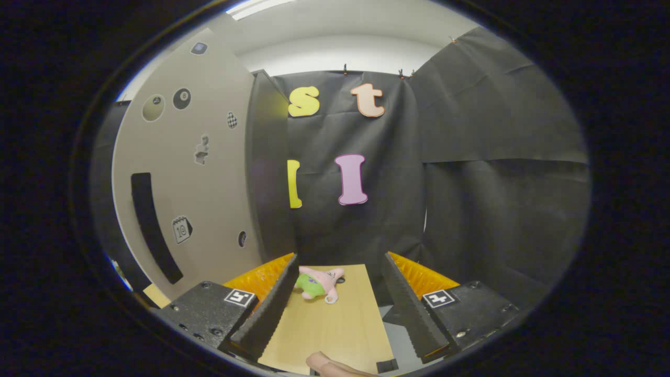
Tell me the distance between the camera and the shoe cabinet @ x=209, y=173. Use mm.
253
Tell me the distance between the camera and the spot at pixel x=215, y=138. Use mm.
257
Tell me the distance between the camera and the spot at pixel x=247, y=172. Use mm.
398
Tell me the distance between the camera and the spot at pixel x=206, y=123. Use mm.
218
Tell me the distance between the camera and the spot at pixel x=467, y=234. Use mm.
608
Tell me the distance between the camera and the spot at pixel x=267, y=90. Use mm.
425
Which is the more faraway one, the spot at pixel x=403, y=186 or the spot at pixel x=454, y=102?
spot at pixel x=403, y=186
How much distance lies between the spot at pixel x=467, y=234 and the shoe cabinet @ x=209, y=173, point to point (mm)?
937
